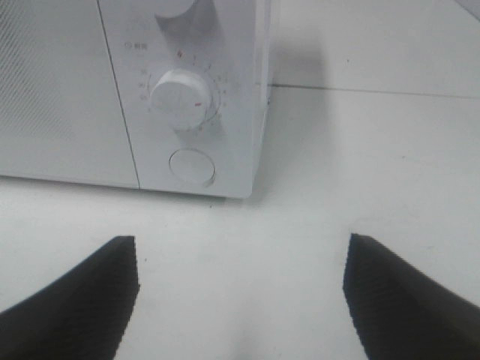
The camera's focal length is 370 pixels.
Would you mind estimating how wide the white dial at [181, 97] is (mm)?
Roughly 37 mm
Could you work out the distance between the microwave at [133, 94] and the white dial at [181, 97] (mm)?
Roughly 42 mm
